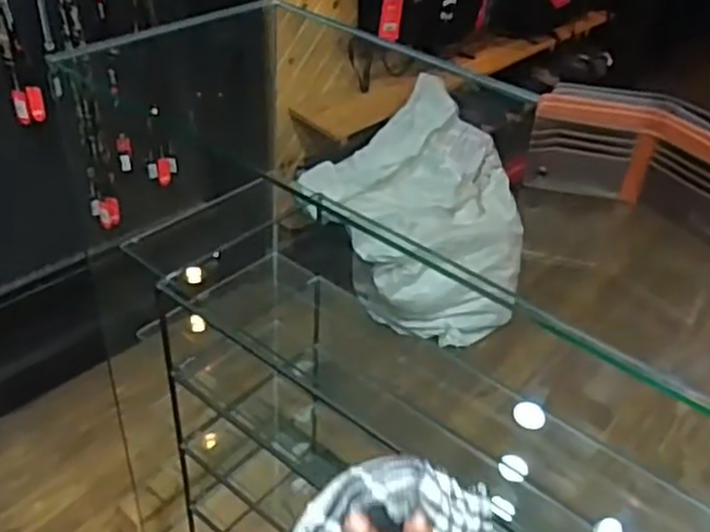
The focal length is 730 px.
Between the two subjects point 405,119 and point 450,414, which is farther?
point 405,119

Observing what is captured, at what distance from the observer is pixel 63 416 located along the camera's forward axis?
1769 mm

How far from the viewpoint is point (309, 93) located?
82.78 inches

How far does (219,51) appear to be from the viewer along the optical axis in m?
1.697

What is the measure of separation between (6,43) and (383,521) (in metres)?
1.350

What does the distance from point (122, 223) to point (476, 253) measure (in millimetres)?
969

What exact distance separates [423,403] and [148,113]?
0.951 meters

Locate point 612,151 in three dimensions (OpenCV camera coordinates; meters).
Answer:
(0.254, -0.114, 0.704)

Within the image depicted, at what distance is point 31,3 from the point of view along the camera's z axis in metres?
1.445

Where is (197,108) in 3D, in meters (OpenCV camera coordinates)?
(-0.374, -0.374, 1.752)

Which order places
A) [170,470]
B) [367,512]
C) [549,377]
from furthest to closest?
[549,377] → [170,470] → [367,512]

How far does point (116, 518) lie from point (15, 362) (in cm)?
45.6

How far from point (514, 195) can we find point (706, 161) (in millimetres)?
1603

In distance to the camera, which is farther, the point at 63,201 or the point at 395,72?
the point at 395,72

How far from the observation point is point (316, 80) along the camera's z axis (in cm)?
210.1

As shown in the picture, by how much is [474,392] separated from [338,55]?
1044 millimetres

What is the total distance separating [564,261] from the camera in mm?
2185

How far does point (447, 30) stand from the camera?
2.225 m

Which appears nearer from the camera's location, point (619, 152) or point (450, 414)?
point (619, 152)

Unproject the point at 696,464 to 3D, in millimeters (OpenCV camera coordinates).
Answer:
(890, 517, 1848)

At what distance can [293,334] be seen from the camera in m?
1.487

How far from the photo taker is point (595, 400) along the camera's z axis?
6.572 ft

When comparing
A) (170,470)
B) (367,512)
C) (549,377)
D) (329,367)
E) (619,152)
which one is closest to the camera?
(367,512)
